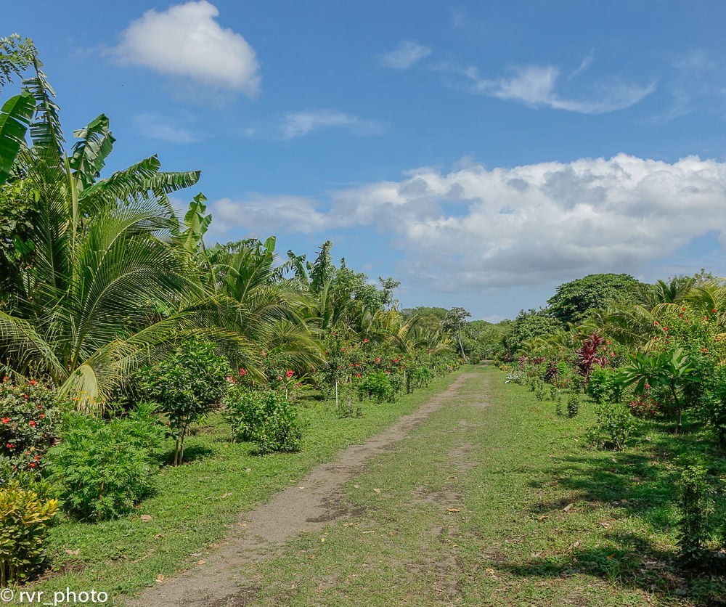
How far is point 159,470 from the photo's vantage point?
8.24 metres

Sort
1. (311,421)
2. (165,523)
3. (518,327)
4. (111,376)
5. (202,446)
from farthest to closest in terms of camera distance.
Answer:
(518,327)
(311,421)
(202,446)
(111,376)
(165,523)

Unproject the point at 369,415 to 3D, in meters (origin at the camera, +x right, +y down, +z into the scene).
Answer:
(0.21, 3.44, 15.64)

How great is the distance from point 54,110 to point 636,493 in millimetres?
12288

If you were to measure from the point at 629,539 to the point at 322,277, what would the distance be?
1995 cm

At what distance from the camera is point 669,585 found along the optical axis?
4.04 m

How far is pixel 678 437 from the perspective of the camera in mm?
9320

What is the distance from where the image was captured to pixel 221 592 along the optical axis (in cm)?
443

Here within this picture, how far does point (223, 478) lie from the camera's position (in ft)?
26.8

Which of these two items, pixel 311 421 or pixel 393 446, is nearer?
pixel 393 446

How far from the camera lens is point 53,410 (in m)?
6.81

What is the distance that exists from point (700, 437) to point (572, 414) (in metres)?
4.83

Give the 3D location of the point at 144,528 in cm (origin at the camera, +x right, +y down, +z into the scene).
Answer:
(-250, 257, 583)

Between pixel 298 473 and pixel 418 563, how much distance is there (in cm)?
415

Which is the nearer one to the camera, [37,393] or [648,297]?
[37,393]

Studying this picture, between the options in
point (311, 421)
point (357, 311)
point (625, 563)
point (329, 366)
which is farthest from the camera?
point (357, 311)

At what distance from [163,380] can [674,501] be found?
7.18m

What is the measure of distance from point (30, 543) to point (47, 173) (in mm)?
7080

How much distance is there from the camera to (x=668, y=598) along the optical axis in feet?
12.7

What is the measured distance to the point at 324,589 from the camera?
4.41 m

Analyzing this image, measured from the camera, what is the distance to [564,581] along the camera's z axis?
14.2 ft

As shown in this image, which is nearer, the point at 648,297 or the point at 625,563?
the point at 625,563

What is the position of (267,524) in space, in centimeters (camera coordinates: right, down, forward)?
(-117, 271, 625)
